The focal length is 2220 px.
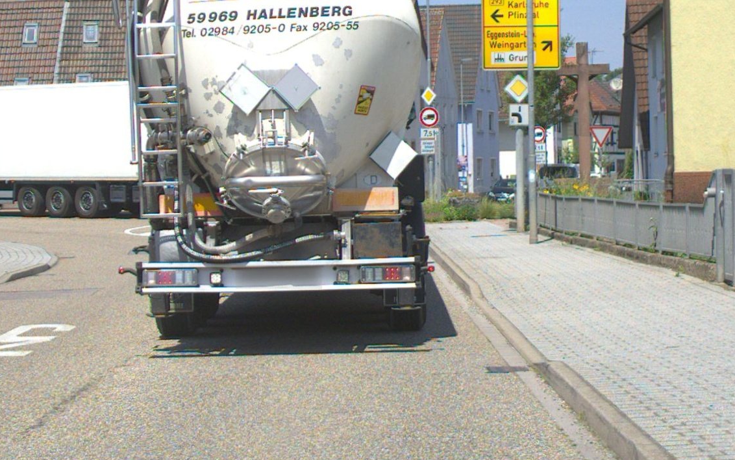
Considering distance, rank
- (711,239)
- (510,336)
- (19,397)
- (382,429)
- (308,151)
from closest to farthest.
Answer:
(382,429)
(19,397)
(308,151)
(510,336)
(711,239)

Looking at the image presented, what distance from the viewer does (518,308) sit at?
920 inches

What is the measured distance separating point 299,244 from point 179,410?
3819mm

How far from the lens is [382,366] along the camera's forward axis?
688 inches

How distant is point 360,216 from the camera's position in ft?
60.8

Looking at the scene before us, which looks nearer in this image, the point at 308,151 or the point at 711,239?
the point at 308,151

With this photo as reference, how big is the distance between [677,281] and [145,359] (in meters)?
8.66

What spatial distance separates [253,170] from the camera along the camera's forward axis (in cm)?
1790

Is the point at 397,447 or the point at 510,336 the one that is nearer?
the point at 397,447

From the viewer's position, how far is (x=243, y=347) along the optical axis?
767 inches

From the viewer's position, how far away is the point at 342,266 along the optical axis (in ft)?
58.5

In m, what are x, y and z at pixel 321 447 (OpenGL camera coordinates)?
(-0.26, -1.20, -12.34)

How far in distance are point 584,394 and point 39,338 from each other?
8.09m

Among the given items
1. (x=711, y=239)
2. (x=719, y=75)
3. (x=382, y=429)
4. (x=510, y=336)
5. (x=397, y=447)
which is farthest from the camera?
(x=719, y=75)

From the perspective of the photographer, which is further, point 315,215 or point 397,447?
point 315,215

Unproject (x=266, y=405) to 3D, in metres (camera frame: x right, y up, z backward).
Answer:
(-0.67, -1.15, -14.62)

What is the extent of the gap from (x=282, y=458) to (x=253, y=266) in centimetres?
591

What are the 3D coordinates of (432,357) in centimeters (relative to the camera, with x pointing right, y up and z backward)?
(53, -104, -1832)

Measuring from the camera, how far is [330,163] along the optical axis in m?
17.9

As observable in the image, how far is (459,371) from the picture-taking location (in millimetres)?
17060

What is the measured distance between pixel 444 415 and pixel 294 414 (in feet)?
3.15

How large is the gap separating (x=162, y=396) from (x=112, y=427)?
1.82 m

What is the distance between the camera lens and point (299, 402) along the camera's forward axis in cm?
1483
